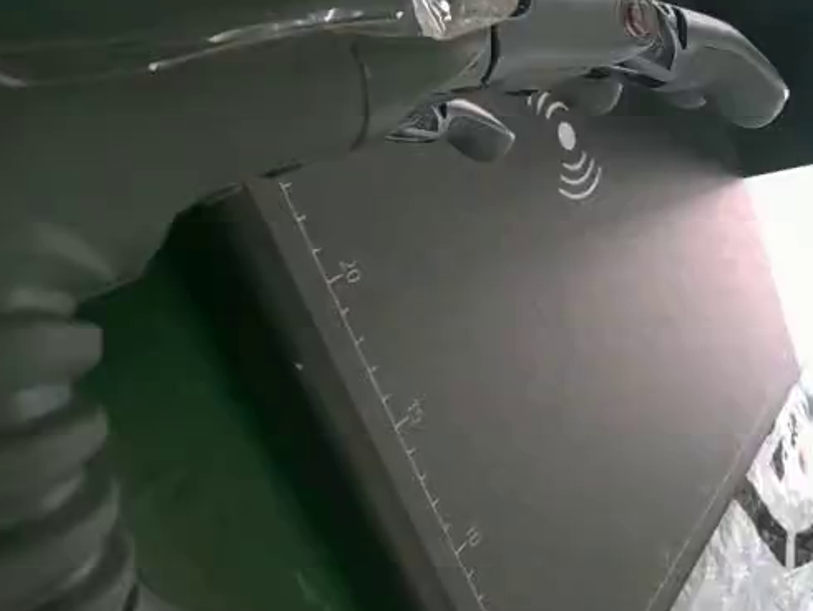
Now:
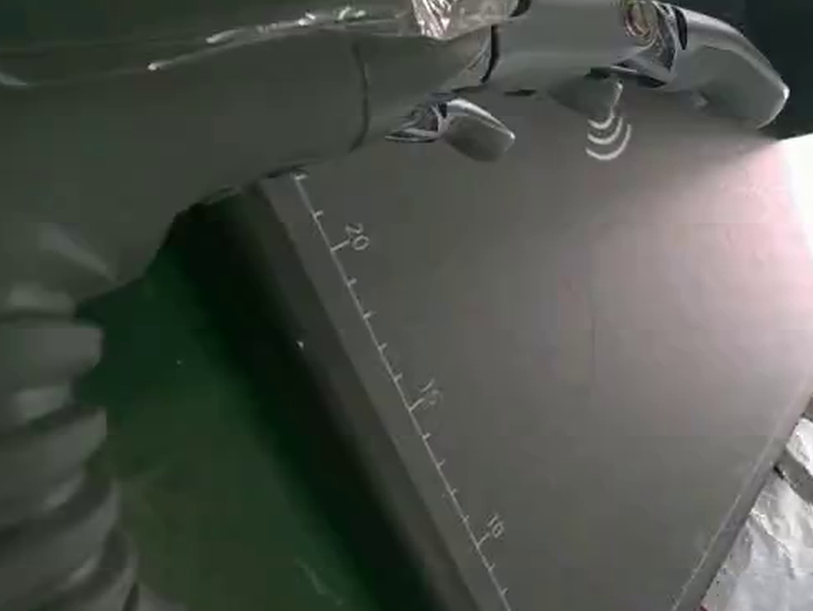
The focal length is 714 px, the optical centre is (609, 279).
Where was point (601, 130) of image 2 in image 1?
[573, 171]
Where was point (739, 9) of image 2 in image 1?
hidden
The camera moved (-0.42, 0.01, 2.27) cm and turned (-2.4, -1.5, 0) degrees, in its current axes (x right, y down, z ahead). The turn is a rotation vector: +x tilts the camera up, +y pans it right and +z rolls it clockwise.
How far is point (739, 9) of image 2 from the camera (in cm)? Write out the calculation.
Match in image 1: hidden, so can't triangulate
Depth by eye ~ 39.2 cm
